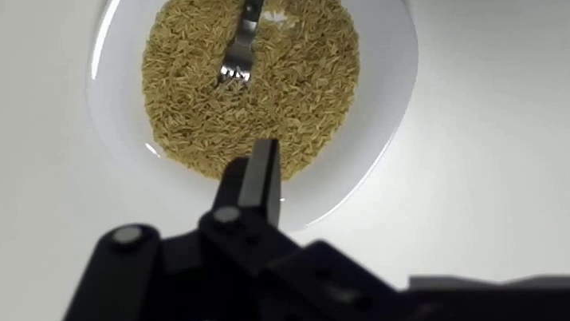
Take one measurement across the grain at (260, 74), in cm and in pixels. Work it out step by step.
Actual span ≈ 15.2 cm
Edge pixels: (149, 37), (350, 104)
Span in pixels = √((350 − 149)² + (104 − 37)²) = 212 px
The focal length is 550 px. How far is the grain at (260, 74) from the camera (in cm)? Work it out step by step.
Distance = focal length × actual span ÷ span in pixels = 550 × 15.2 ÷ 212 = 39.4 cm
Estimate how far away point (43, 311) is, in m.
0.448
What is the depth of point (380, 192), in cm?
42.6
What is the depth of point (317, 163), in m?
0.419
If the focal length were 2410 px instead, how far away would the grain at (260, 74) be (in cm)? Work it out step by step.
Distance = focal length × actual span ÷ span in pixels = 2410 × 15.2 ÷ 212 = 172.8 cm
